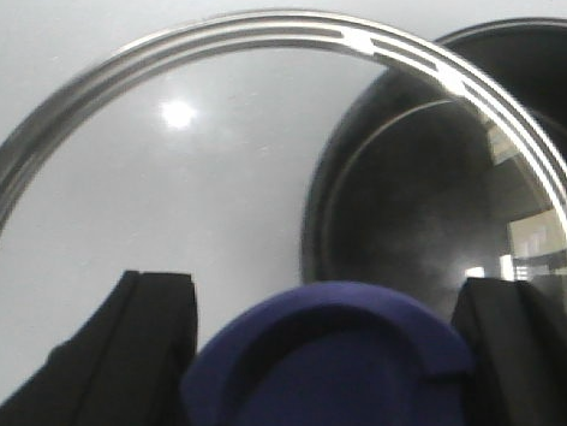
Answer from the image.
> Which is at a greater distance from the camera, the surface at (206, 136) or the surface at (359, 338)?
Probably the surface at (206, 136).
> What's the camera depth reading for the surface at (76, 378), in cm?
8.2 cm from the camera.
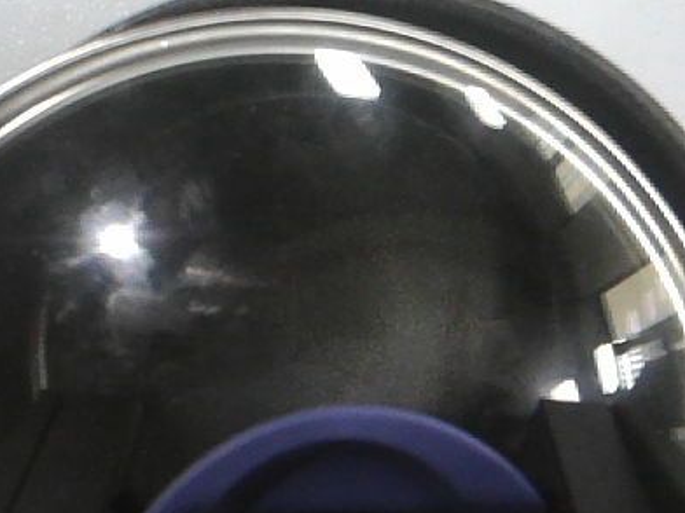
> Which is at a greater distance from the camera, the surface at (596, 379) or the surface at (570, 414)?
Probably the surface at (596, 379).
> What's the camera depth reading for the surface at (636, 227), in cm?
16.8 cm from the camera.
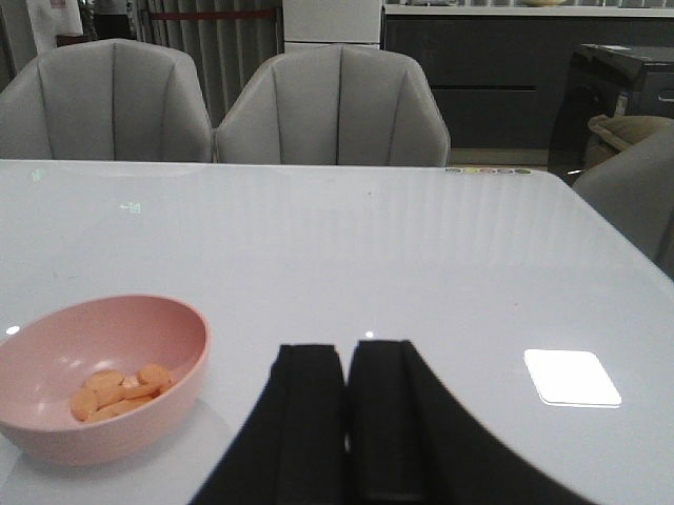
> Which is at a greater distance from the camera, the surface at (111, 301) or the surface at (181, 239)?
Probably the surface at (181, 239).
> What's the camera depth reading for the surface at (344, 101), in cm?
112.0 cm from the camera.
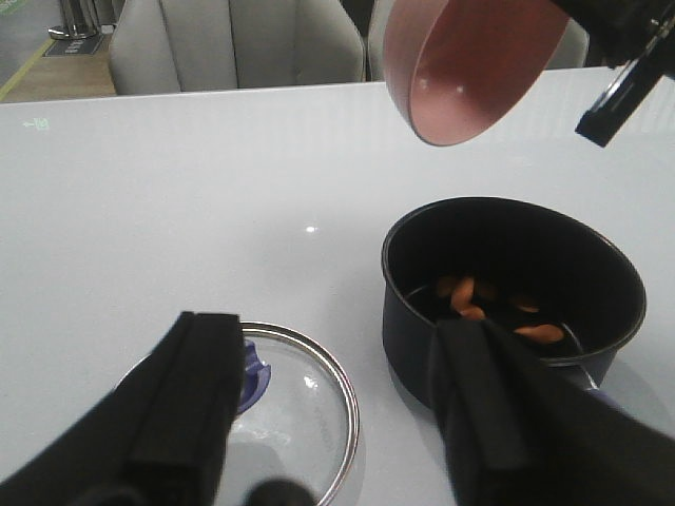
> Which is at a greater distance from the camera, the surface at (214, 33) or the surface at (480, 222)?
Probably the surface at (214, 33).
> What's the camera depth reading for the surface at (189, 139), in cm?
69.4 cm from the camera.
